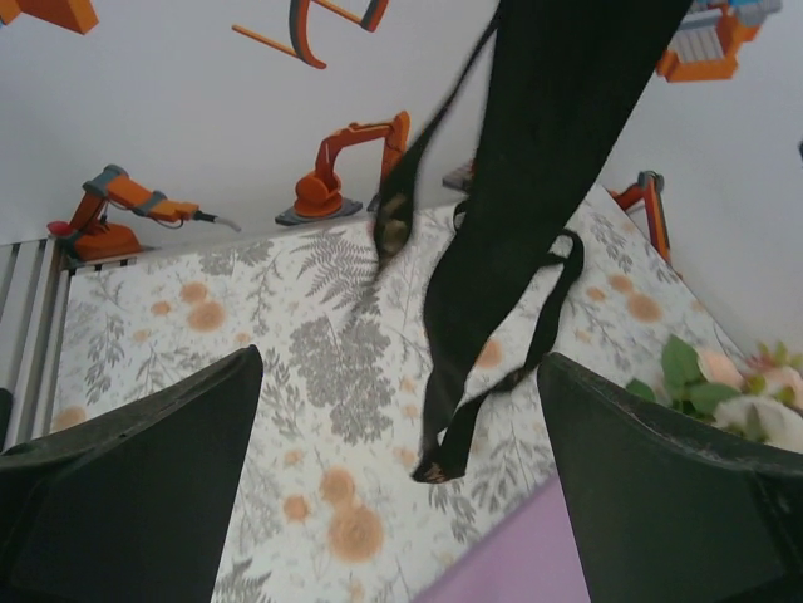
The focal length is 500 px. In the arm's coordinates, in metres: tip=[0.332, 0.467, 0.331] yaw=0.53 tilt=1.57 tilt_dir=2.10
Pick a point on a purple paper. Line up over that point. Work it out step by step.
Purple paper: at (525, 562)
Where the gripper would land: (382, 578)
Gap right in the image ≈ 0.111 m
Gap up in the image ≈ 0.009 m
Image right, in the arm's axes = (cos(yaw), sin(yaw)) = (cos(0.53), sin(0.53)) = (0.863, 0.506)
Image up, in the arm's axes = (-sin(yaw), cos(yaw)) = (-0.506, 0.863)
Move = gap right × image right + gap up × image up = 0.111 × (0.863, 0.506) + 0.009 × (-0.506, 0.863) = (0.091, 0.064) m
Target = tip + move = (0.332, 0.467) + (0.091, 0.064) = (0.423, 0.531) m
Length of the move = √(0.091² + 0.064²) = 0.111 m
Lined up before the move (within 0.02 m)? 0.111 ≥ 0.02, so no
